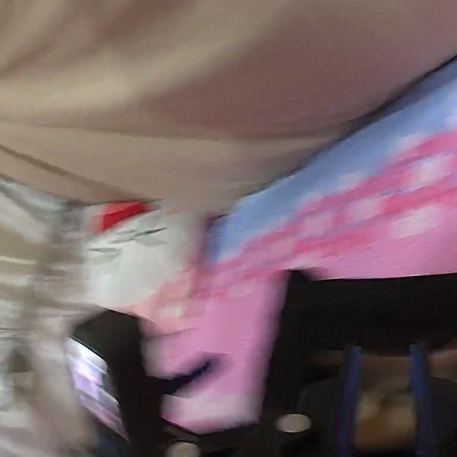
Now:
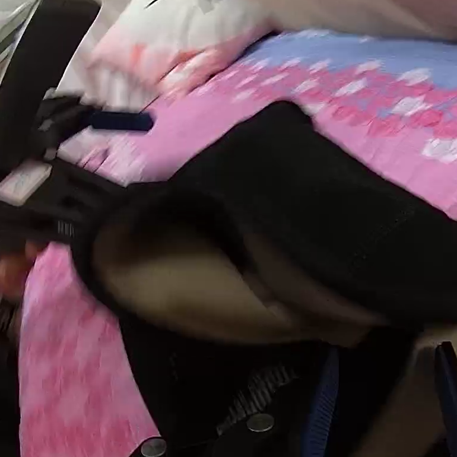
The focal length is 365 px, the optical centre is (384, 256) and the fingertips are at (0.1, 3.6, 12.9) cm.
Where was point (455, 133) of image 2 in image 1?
[411, 204]
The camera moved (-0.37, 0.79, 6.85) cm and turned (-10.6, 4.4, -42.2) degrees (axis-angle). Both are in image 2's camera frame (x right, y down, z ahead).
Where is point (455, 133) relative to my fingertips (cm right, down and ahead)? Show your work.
Same point in image 1: (411, 204)
Lens distortion: too large to triangulate
Depth ≈ 25.9 cm
Right of the camera ≈ 5.3 cm
Down from the camera ≈ -9.3 cm
From the fingertips = (right, down, depth) - fingertips = (5.3, -9.3, 25.9) - (0.1, 3.6, 12.9) = (5.2, -12.9, 13.0) cm
Between the fingers? no
